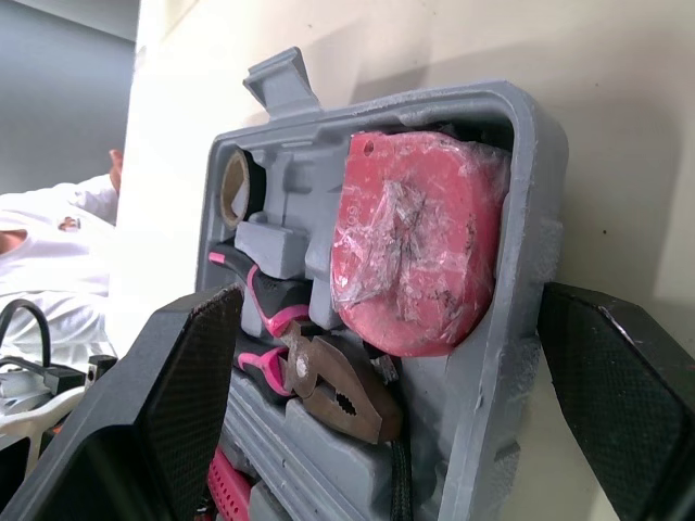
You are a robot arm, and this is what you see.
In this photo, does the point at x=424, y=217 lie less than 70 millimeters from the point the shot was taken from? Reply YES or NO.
NO
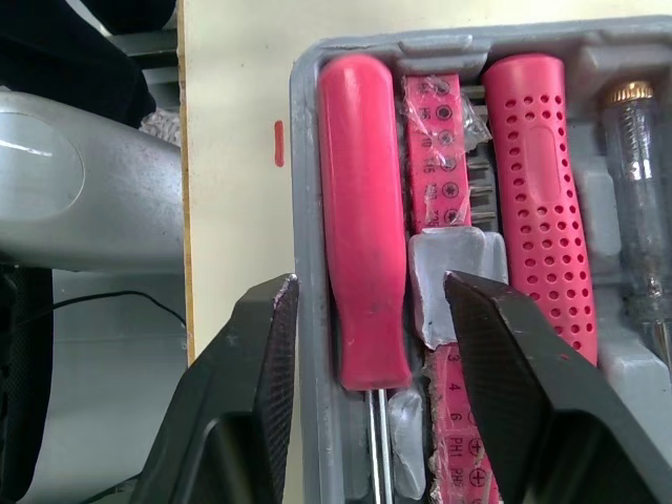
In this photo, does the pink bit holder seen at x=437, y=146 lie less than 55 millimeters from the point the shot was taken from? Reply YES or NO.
NO
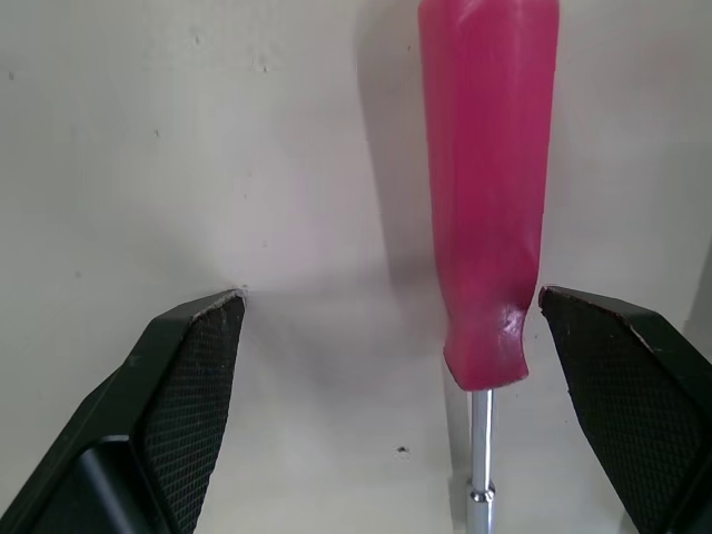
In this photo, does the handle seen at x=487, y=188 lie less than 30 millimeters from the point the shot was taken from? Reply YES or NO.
NO
